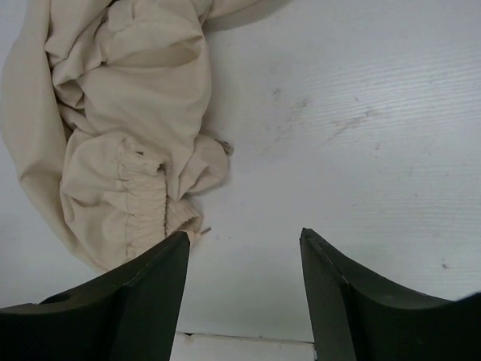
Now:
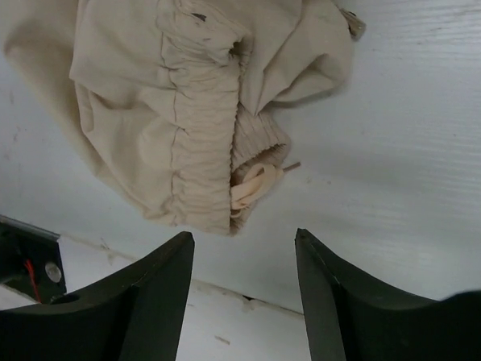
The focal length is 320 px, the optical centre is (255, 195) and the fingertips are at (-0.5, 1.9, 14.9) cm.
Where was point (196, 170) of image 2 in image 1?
[142, 240]
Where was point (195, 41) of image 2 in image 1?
[138, 165]
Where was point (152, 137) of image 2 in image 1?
[112, 222]
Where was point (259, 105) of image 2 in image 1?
[179, 195]
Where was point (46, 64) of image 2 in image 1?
[43, 184]
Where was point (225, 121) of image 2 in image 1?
[159, 206]
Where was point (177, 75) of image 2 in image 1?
[128, 183]
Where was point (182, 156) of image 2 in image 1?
[133, 232]
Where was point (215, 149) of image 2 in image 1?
[154, 224]
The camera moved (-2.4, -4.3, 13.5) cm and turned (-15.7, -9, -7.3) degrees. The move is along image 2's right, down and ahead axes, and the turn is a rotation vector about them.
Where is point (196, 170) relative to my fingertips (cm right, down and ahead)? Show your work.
In image 1: (142, 240)
Lens distortion: small
Without the rotation = (142, 240) rotated by (15.7, 9, 7.3) degrees = (197, 141)
Shift in y = 141 - 170 = -29 px
Pixels from centre = 141 - 195 = -54 px
Depth = (focal length * move down - pixels from centre * move ahead) / shift = (320 * (-4.3) - (-54) * 13.5) / (-29) = (-1376 - (-729)) / (-29) = -647 / (-29) = 22.3 cm
Right of the camera = (x - centre x) * depth / focal length = (196 - 255) * 22.3 / 320 = -4.1 cm
Down from the camera = (y - centre y) * depth / focal length = (170 - 195) * 22.3 / 320 = -1.7 cm
Offset = (right, down, depth) - fingertips = (-4.1, -1.7, 22.3) - (-0.5, 1.9, 14.9) = (-3.6, -3.6, 7.4) cm
Is that point where the fingertips would close? no
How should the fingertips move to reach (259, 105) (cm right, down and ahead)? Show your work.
In image 1: (179, 195)
Lens distortion: small
Without the rotation = (179, 195) rotated by (15.7, 9, 7.3) degrees = (235, 99)
Shift in x = 235 - 259 = -24 px
Pixels from centre = 235 - 255 = -20 px
Depth = (focal length * move right - pixels from centre * move ahead) / shift = (320 * (-2.4) - (-20) * 13.5) / (-24) = (-768 - (-270)) / (-24) = -498 / (-24) = 20.8 cm
Right of the camera = (x - centre x) * depth / focal length = (259 - 255) * 20.8 / 320 = 0.3 cm
Down from the camera = (y - centre y) * depth / focal length = (105 - 195) * 20.8 / 320 = -5.8 cm
Offset = (right, down, depth) - fingertips = (0.3, -5.8, 20.8) - (-0.5, 1.9, 14.9) = (0.8, -7.7, 5.9) cm
Is that point where the fingertips would close? no
